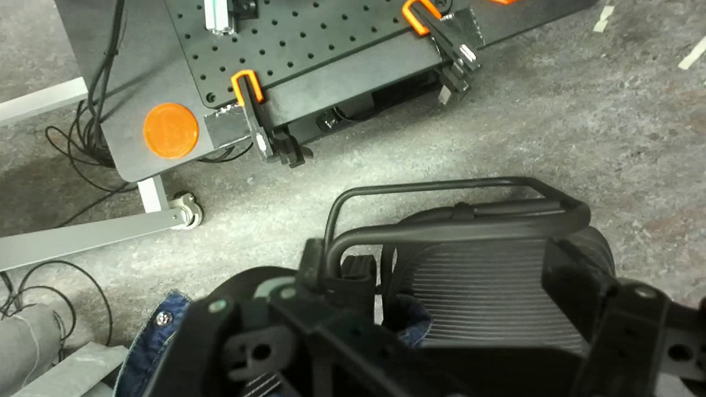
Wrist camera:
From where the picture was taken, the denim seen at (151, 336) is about 50.6cm away.
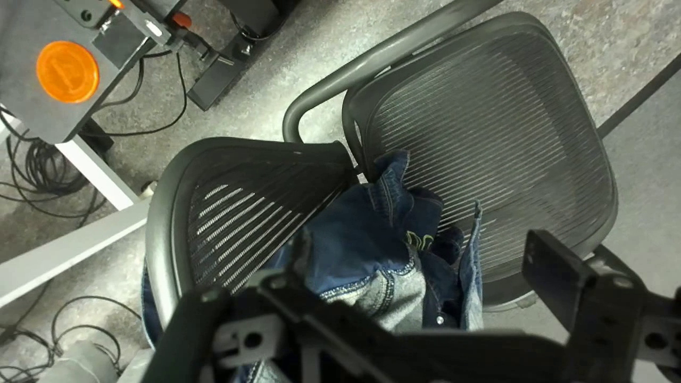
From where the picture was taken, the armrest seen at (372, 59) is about 51.2cm away.
